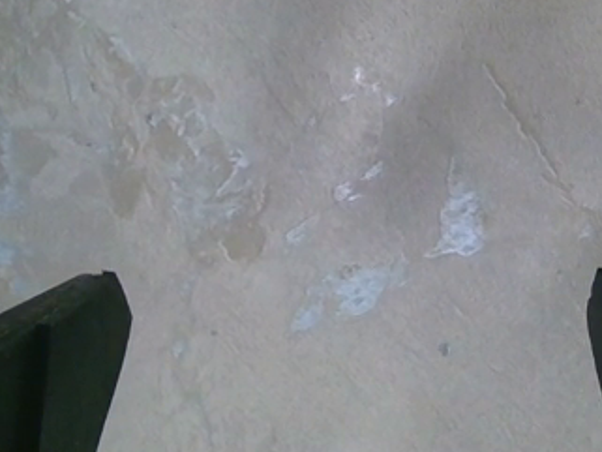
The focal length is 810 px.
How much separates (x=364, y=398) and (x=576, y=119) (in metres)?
0.11

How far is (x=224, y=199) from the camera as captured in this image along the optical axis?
23.3 centimetres

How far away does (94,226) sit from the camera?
24.6 cm

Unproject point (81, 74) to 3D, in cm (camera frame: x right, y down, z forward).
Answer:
(-5.9, -4.2, 22.7)

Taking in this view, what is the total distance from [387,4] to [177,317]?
11.5 cm

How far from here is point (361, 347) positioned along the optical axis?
0.24 meters

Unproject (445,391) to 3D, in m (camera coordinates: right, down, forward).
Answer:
(0.044, 0.049, 0.243)

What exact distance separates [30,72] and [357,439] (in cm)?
14.5

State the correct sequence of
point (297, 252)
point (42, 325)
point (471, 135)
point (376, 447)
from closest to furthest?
1. point (42, 325)
2. point (471, 135)
3. point (297, 252)
4. point (376, 447)

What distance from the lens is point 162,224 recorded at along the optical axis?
0.24 metres

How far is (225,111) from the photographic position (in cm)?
22.2

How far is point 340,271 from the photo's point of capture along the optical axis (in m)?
0.23

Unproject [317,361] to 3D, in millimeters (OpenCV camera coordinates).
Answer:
(6, 40, 248)

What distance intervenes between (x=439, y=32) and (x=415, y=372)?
4.02 inches

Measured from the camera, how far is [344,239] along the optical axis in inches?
9.03

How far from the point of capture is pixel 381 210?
22.4cm

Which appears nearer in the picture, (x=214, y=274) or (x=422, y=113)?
(x=422, y=113)

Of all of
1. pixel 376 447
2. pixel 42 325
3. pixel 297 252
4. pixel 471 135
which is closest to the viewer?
pixel 42 325

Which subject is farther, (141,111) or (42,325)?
(141,111)

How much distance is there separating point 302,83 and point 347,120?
0.61 inches

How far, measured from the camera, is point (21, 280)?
26.0 centimetres

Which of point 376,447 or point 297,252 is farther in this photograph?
point 376,447
